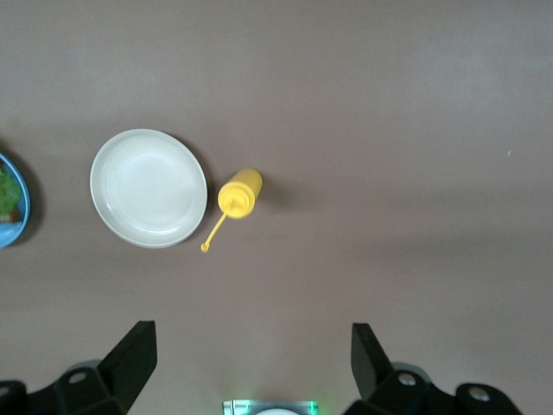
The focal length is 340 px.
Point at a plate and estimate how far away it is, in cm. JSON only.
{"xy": [149, 188], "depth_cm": 57.3}
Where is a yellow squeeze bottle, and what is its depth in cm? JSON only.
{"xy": [238, 194], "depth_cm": 42.1}
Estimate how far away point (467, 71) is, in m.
0.50
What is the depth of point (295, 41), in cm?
50.5
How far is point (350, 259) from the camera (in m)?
0.59
